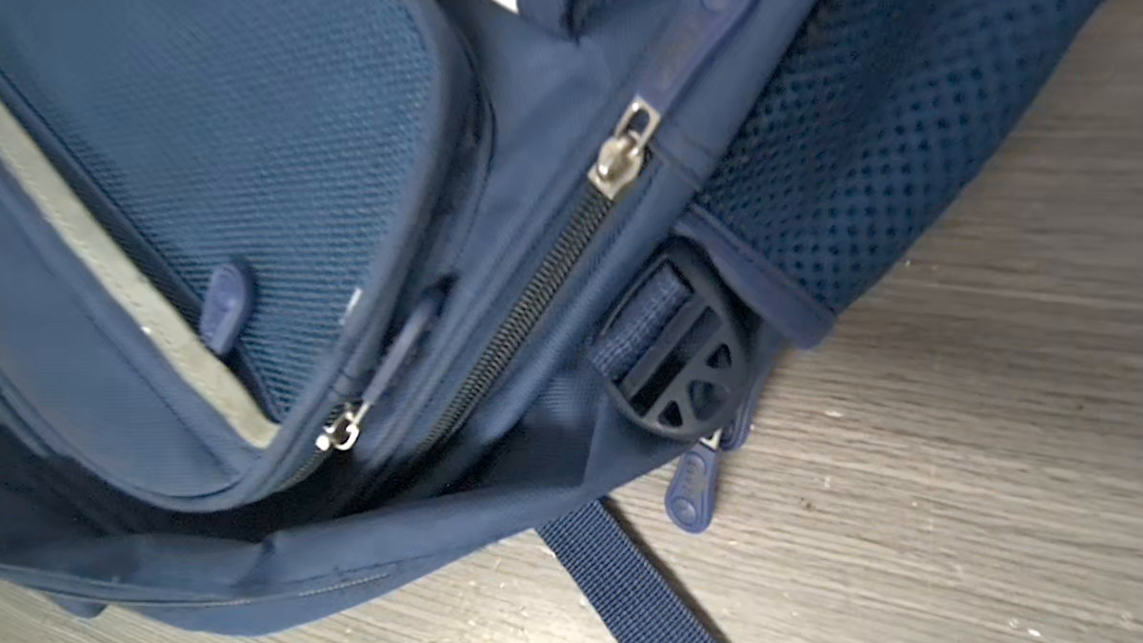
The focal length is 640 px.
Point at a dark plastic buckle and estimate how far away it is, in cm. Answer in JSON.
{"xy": [683, 387], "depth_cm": 13.0}
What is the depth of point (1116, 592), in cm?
14.4
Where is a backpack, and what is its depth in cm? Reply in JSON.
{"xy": [302, 256], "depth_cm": 14.4}
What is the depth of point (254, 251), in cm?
15.1
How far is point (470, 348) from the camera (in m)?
0.144
